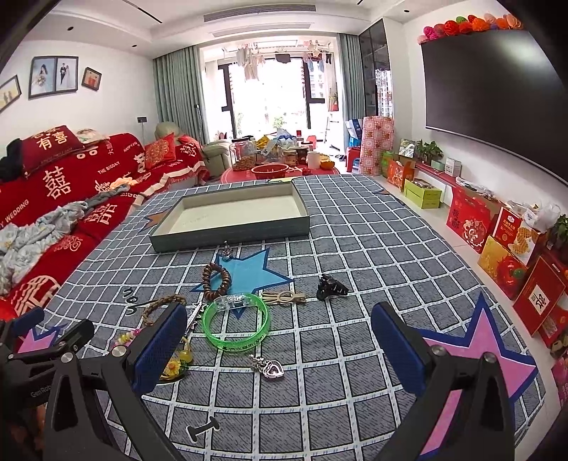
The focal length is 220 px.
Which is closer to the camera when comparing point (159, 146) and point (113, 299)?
point (113, 299)

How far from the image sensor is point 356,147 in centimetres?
275.9

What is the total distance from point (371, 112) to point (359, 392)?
11.705 feet

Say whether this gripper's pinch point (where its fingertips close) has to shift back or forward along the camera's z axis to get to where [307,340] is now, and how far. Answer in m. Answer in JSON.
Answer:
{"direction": "forward", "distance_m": 0.072}

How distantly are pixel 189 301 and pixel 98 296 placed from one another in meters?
0.19

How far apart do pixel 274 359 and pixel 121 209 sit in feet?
4.26

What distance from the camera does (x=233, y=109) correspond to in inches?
162.16

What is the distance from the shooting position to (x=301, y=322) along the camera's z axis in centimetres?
22.2

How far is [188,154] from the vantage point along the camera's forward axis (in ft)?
6.94

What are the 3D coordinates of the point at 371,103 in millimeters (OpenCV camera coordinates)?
(1423, -2122, 2627)

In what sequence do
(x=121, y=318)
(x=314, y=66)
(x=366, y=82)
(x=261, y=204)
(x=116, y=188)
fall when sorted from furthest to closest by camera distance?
(x=314, y=66) → (x=366, y=82) → (x=116, y=188) → (x=261, y=204) → (x=121, y=318)

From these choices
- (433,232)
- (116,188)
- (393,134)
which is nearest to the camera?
(433,232)

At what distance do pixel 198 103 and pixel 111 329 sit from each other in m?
3.68

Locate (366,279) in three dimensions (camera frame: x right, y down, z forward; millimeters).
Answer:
(117, 49, 268)

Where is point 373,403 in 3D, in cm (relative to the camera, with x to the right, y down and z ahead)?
(8.0, 13.6, 13.4)

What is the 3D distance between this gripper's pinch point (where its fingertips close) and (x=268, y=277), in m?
0.16

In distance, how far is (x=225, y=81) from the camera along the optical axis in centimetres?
373.6

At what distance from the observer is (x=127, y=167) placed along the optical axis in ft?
5.60

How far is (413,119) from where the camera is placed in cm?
205.4

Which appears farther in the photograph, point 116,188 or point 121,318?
point 116,188

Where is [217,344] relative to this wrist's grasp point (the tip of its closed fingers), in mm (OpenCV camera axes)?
(-63, 67, 68)

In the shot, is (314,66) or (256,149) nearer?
(256,149)

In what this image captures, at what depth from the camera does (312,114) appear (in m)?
4.27

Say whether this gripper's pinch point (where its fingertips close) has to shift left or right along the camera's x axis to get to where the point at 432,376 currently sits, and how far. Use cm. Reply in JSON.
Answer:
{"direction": "right", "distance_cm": 4.9}

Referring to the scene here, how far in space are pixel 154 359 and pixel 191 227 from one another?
388 millimetres

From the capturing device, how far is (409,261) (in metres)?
0.29

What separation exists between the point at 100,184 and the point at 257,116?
384.2 cm
